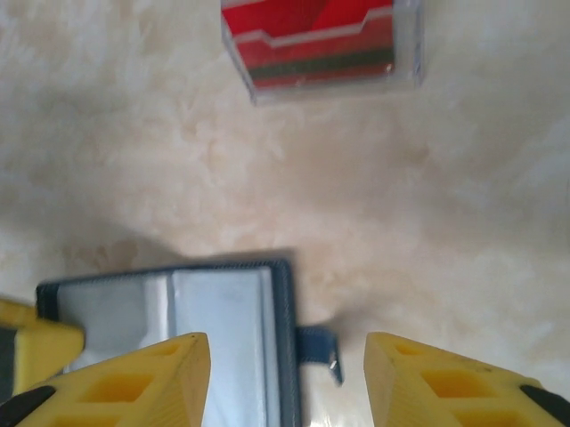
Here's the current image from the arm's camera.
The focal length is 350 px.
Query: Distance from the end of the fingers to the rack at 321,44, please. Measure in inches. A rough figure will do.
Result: 6
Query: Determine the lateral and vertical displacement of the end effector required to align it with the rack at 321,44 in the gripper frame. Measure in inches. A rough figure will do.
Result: right 1, then up 3
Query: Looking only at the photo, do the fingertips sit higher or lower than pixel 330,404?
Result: higher
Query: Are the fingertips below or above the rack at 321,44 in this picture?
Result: below
